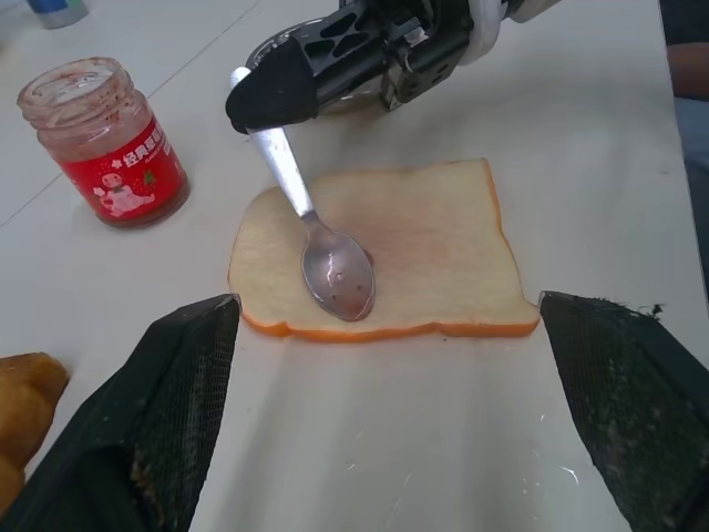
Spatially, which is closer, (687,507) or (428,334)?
(687,507)

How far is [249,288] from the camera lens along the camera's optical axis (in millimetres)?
202

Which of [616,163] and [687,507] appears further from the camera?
[616,163]

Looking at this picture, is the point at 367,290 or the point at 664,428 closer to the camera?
the point at 664,428

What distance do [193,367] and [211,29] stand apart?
1.587ft

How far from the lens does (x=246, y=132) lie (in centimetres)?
18.8

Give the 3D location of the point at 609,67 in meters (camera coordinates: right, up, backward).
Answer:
(0.178, 0.141, -0.299)

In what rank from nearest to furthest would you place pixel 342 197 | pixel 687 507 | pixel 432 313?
pixel 687 507, pixel 432 313, pixel 342 197

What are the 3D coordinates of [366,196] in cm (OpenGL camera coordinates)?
(0.7, 3.9, -23.3)

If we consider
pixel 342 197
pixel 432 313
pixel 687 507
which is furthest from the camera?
pixel 342 197

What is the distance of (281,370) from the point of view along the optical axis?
185 millimetres

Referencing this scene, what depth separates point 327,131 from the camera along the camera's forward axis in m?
0.296

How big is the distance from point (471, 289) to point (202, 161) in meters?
0.205

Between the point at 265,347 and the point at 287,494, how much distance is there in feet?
0.205

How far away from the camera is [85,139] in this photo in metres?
0.212

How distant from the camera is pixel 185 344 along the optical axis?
0.072 m

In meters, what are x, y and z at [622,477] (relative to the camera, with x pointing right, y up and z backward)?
(0.045, -0.035, -0.073)

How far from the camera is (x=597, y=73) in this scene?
0.296 m

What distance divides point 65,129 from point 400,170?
169 mm

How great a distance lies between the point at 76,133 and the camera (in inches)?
8.25

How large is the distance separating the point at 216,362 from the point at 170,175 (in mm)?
197

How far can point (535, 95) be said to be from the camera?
288 mm

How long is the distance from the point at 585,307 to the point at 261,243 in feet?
0.535
